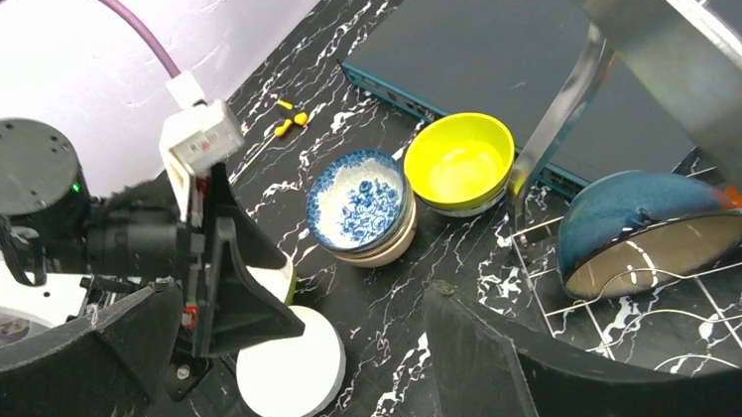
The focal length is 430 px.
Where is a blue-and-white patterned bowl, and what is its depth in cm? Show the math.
Location: (357, 193)
Endpoints: (357, 151), (357, 250)
Span in the image = 250 − 151 = 99 px
Physical span ≈ 11.0 cm
Distance = focal length × physical span ÷ span in the image = 430 × 11.0 ÷ 99 = 47.8 cm
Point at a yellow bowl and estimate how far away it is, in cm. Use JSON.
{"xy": [459, 154], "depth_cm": 49.1}
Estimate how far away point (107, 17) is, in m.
0.62
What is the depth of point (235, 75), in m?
0.80
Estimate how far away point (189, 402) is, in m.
0.55
